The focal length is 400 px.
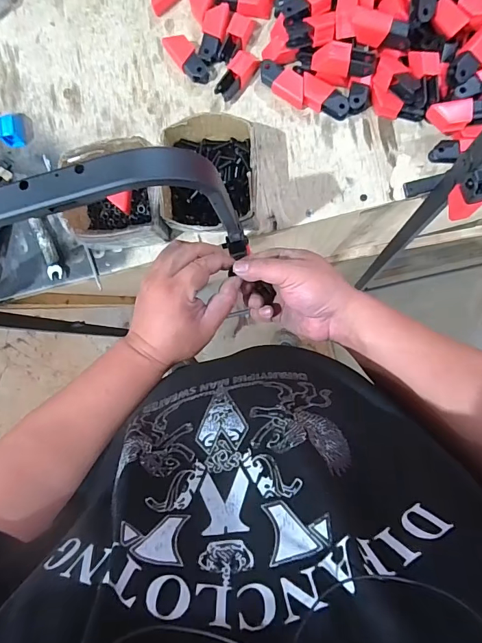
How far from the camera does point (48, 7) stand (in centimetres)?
67.7

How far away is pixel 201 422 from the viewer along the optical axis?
30.9 cm

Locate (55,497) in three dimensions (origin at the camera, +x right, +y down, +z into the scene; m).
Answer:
(-0.154, 0.146, 0.331)

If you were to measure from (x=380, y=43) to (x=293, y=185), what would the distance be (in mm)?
229

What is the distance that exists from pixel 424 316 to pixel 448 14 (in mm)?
1046

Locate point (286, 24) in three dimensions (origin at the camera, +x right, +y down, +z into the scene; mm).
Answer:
(69, -451, 606)

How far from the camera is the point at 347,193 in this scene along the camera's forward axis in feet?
2.061

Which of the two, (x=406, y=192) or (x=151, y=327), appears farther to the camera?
(x=406, y=192)

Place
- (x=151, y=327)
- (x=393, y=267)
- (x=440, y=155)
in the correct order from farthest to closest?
1. (x=393, y=267)
2. (x=440, y=155)
3. (x=151, y=327)

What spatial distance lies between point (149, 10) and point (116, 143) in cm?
27.1

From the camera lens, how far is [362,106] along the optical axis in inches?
24.22

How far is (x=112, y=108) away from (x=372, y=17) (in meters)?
0.421

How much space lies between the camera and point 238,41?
0.620 metres

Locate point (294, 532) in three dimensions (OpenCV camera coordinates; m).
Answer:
(0.030, 0.118, 0.227)

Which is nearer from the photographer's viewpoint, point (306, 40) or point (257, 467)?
point (257, 467)

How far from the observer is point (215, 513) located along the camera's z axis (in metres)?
0.246

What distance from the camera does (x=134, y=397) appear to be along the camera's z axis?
38.7cm

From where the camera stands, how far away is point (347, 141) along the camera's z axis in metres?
0.633

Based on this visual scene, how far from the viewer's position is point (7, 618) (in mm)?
195

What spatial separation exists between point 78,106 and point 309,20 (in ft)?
1.297

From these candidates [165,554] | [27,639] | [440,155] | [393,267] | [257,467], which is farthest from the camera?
[393,267]

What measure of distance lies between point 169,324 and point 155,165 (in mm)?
147
